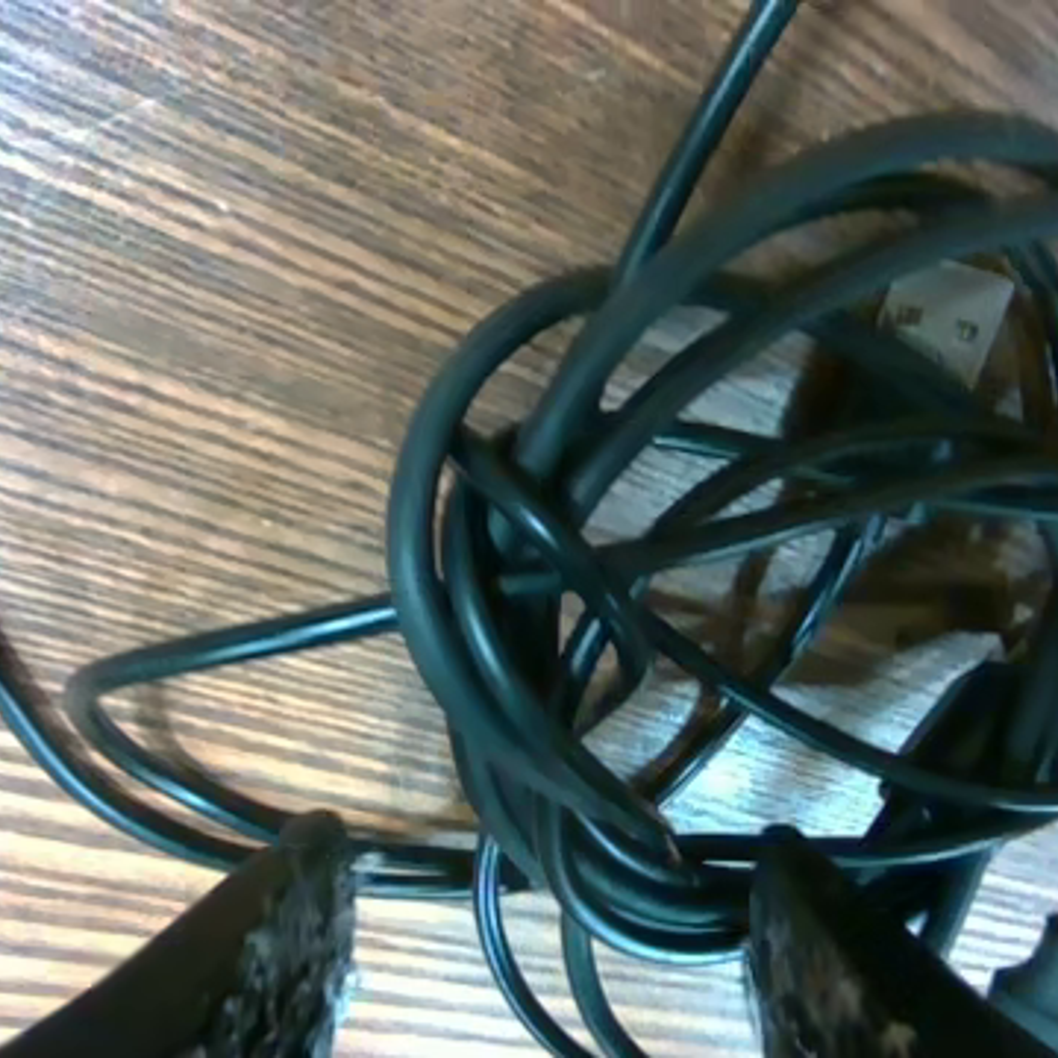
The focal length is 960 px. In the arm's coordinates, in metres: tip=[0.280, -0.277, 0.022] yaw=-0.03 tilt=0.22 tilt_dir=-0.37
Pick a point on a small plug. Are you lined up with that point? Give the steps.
Small plug: pixel (1041, 988)
Going straight down, the gripper lands at: (538, 808)
Offset right in the image ~ 0.065 m
Offset up in the image ~ -0.037 m
Image right, in the arm's axes = (cos(yaw), sin(yaw)) = (cos(-0.03), sin(-0.03)) = (1.000, -0.030)
Image up, in the arm's axes = (-sin(yaw), cos(yaw)) = (0.030, 1.000)
Move = offset right * image right + offset up * image up = 0.065 * (1.000, -0.030) + (-0.037) * (0.030, 1.000) = (0.064, -0.039) m
New position = tip + move = (0.280, -0.277) + (0.064, -0.039) = (0.344, -0.316) m
Length of the move = sqrt(0.064**2 + (-0.039)**2) = 0.075 m
Lined up (within 0.02 m)? 0.075 >= 0.02, so no
